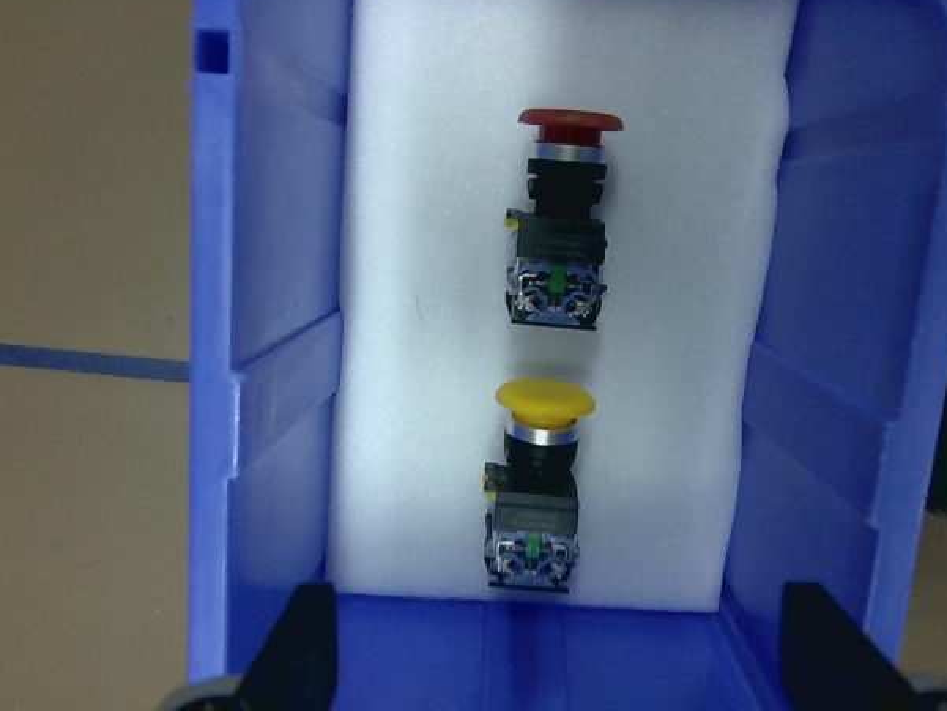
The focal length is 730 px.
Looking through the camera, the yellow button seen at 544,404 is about 28.0 centimeters away.
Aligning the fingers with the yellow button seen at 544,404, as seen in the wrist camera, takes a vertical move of 1.7 centimeters up.
